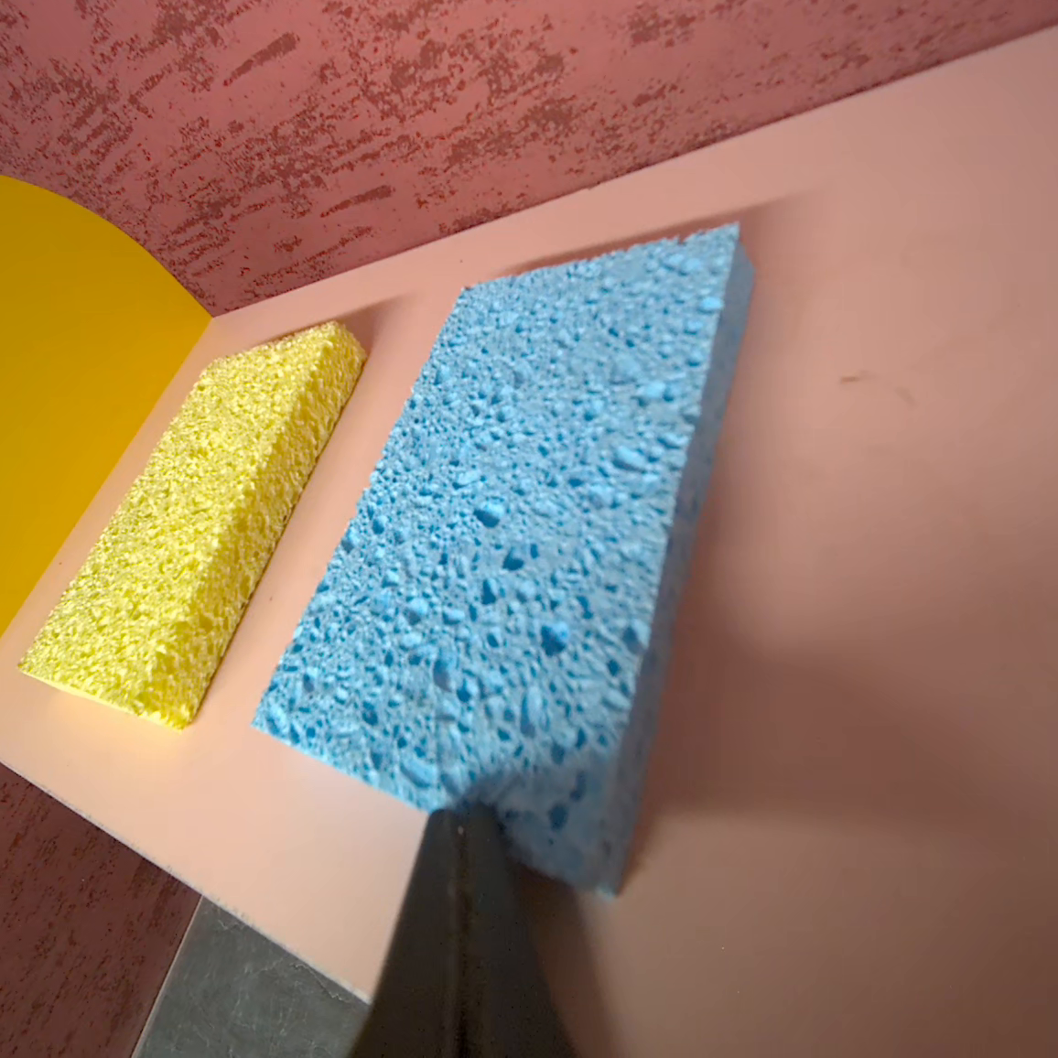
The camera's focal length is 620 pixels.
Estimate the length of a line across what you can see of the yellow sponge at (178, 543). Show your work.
Actual span ~ 12.0 cm
Edges: (102, 701), (276, 341)
Span in pixels = sqrt((276 - 102)**2 + (701 - 341)**2) = 400 px
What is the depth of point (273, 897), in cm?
11.7
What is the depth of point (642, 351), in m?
0.123
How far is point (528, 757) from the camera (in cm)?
9.2
